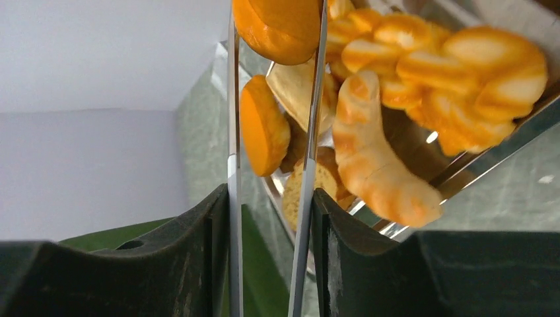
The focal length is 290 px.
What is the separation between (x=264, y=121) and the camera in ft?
1.047

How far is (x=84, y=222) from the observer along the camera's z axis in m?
0.751

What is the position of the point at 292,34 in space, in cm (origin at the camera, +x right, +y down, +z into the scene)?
(0.4, -6.6, 15.4)

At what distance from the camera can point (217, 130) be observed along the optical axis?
58.4 cm

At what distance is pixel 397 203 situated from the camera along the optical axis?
0.188 m

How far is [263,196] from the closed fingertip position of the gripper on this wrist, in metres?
0.310

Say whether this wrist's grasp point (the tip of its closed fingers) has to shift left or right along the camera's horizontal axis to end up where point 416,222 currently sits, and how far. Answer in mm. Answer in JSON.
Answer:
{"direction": "right", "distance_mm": 88}

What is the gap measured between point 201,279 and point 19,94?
787 millimetres

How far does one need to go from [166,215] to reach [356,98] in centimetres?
79.1

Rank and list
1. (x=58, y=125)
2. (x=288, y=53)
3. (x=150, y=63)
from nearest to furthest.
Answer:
(x=288, y=53) → (x=150, y=63) → (x=58, y=125)

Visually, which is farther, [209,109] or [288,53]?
[209,109]

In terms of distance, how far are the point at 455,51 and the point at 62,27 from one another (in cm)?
51.1

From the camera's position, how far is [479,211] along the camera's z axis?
19.3cm

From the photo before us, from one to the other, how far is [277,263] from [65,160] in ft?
2.184

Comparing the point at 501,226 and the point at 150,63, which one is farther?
the point at 150,63

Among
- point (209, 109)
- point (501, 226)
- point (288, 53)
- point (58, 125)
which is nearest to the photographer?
point (288, 53)

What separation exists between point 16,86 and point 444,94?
0.776 m

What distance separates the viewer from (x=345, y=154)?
0.222 m

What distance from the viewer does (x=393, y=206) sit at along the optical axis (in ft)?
0.624

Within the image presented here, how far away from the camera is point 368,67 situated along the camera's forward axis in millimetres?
212

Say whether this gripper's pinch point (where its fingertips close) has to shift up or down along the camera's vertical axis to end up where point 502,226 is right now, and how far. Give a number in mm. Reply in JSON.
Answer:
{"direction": "down", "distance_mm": 26}

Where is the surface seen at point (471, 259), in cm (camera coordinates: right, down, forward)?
(2.1, 1.1, 3.1)

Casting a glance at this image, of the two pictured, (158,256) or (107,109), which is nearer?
(158,256)

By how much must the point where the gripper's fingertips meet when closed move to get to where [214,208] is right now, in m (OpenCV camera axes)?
(-0.022, 0.002, -0.036)

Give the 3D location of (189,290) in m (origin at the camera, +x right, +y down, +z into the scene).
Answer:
(-0.028, 0.039, 0.083)

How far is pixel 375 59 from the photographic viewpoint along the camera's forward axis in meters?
0.210
